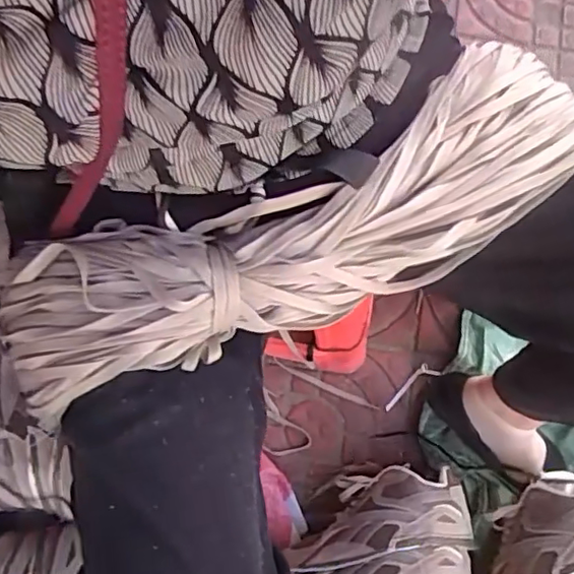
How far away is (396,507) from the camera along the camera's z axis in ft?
2.247

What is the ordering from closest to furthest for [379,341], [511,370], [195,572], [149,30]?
[149,30]
[195,572]
[511,370]
[379,341]

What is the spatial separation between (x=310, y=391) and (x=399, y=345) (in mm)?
143

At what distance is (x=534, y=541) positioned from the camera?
662 millimetres

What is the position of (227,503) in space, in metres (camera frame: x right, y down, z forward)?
(-0.039, 0.141, 0.391)

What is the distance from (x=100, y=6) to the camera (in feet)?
0.746

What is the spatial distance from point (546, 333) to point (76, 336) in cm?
36.0

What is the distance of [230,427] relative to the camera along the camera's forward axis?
42.0 cm

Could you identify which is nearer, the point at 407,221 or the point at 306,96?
the point at 306,96

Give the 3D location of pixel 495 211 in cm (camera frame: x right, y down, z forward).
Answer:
(13.8, -5.0, 39.9)

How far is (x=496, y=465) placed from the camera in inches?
29.97

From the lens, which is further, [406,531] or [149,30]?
[406,531]

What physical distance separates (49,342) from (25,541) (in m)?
0.433

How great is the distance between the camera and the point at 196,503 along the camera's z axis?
0.377m

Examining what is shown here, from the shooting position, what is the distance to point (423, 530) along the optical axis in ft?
2.152

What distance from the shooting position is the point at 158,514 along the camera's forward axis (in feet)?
1.195

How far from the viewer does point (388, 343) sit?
2.804ft

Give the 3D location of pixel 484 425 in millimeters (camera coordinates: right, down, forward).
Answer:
(240, 168, 725)

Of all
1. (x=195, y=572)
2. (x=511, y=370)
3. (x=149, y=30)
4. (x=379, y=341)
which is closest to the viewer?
(x=149, y=30)

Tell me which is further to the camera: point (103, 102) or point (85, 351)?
point (85, 351)

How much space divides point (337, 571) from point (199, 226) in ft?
1.566

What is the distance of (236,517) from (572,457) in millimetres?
586

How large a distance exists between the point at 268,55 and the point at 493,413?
58.3 centimetres
